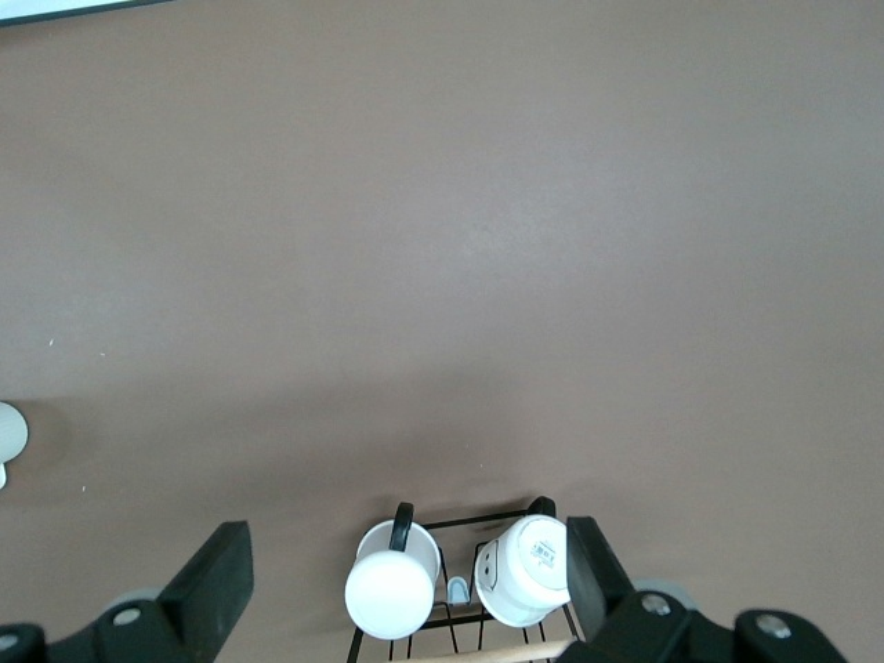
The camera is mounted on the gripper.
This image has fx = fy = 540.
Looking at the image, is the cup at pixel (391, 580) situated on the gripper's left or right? left
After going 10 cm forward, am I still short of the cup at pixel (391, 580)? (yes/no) yes
